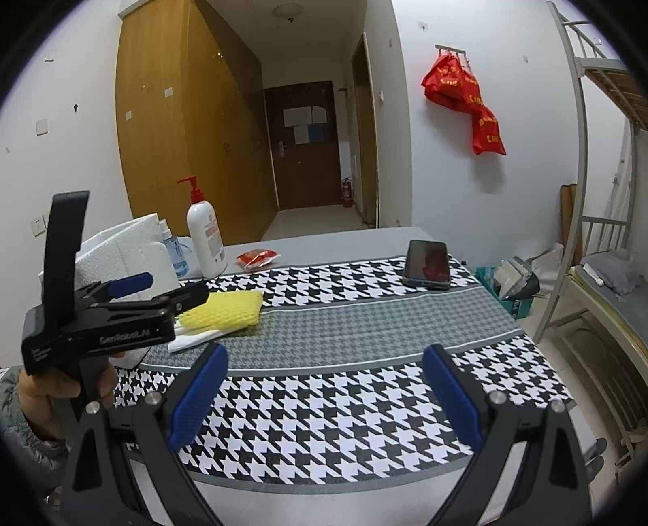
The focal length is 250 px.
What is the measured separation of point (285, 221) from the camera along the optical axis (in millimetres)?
3319

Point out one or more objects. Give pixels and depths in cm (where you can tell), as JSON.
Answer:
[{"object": "white foam box", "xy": [121, 253], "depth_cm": 23.7}, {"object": "red snack packet", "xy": [256, 257], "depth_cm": 44.6}, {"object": "small spray bottle", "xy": [172, 251]}, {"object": "folded white tissue", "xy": [194, 340], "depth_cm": 27.8}, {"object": "yellow foam net sleeve", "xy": [227, 309]}, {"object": "dark phone", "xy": [427, 264], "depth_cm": 38.9}]

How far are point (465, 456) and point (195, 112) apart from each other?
1.855 metres

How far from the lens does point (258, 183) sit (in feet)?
9.024

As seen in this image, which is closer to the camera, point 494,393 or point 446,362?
point 494,393

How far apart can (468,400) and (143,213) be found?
6.157 feet

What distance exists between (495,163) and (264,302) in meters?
1.523

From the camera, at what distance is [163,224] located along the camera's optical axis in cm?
42.4

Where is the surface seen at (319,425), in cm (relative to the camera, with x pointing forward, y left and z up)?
(18.6, 0.4, -12.9)

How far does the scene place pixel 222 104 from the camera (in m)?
1.603

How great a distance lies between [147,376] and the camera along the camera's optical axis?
235mm

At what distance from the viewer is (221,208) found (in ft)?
5.614

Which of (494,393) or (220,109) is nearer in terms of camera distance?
(494,393)

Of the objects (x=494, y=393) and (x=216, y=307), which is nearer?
(x=494, y=393)

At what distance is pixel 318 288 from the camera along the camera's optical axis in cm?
38.0

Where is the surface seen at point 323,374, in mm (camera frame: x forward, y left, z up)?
(238, 1, -100)

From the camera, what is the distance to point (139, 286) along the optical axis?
8.41 inches

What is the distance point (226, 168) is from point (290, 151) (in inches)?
75.93
